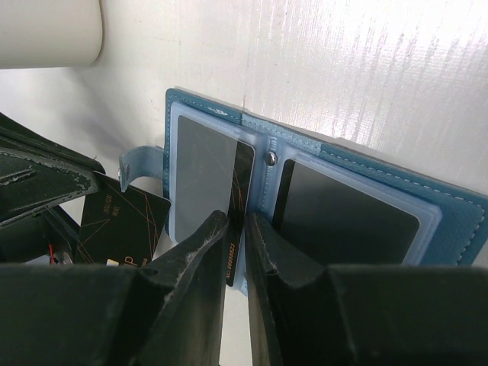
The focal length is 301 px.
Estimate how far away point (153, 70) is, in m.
0.184
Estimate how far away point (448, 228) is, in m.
0.097
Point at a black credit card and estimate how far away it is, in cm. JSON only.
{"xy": [242, 191], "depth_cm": 14.6}
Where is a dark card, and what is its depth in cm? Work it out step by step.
Location: (343, 213)
Edges: (280, 199), (403, 256)
Size in pixels = sqrt((403 - 280)^2 + (256 - 199)^2) = 136 px
True size: about 5.3 cm
Distance = focal length * true size / size in pixels = 301 * 5.3 / 136 = 11.7 cm
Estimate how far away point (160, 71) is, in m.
0.179
